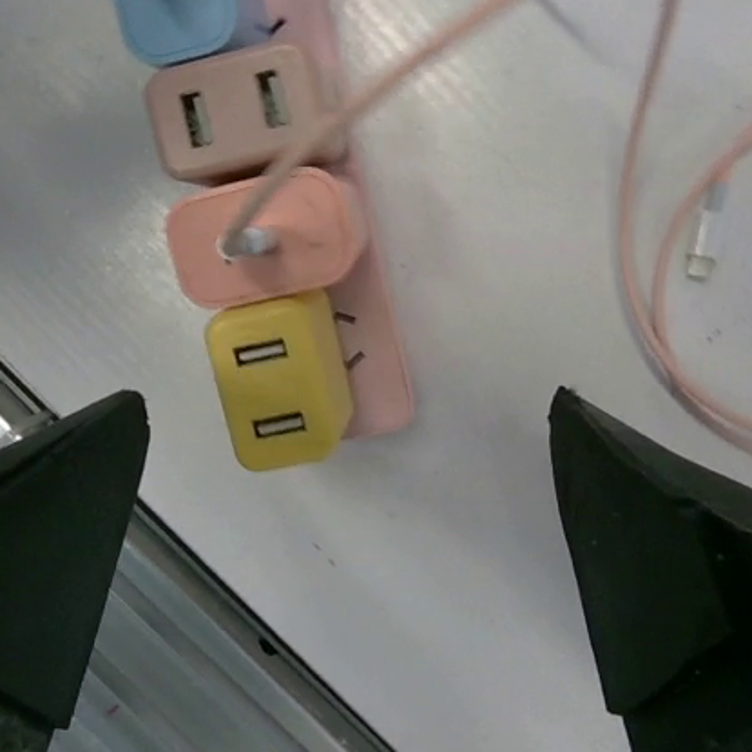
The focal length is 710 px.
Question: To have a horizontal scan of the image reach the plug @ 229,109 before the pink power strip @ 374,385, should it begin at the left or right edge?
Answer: left

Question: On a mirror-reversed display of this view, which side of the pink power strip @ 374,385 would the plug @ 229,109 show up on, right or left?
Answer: right

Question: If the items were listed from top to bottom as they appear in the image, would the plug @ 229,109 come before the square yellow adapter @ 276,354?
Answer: yes

